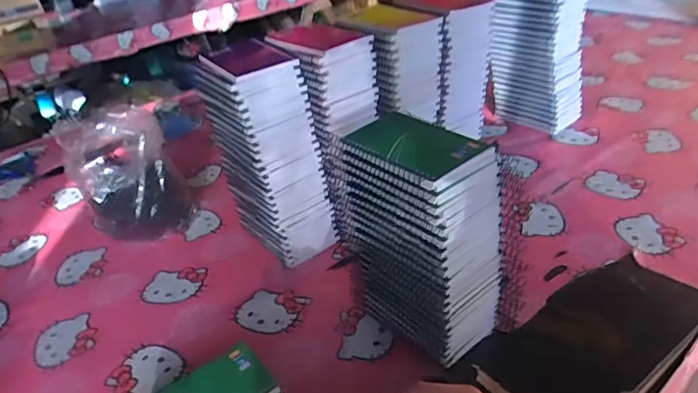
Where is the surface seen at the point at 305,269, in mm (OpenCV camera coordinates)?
(-61, 102, 727)

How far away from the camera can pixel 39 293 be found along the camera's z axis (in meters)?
0.76

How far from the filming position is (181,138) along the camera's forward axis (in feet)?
3.73

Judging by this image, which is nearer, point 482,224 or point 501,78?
point 482,224

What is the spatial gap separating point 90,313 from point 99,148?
0.26m

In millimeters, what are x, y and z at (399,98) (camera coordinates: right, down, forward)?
(70, -137, 726)

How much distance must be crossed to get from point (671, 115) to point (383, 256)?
83.9 cm

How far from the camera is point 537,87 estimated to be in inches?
39.90

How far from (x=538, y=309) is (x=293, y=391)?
0.31 metres

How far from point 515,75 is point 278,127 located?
54.7cm

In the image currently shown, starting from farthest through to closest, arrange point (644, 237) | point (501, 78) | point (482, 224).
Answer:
point (501, 78)
point (644, 237)
point (482, 224)

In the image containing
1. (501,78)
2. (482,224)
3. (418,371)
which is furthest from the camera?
(501,78)

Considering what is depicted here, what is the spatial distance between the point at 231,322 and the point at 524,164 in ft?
1.88

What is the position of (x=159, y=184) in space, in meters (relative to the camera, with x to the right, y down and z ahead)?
(-0.286, -0.019, 0.783)

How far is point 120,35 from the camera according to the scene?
2.13 meters

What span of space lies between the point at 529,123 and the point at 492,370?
25.13 inches

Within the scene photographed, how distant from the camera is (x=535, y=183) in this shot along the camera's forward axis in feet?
2.81

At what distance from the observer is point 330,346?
0.61 m

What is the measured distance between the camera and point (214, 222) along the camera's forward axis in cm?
85.6

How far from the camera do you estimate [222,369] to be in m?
0.55

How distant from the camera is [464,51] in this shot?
782 mm

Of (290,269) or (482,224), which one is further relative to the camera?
(290,269)

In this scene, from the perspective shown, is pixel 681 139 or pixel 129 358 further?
pixel 681 139
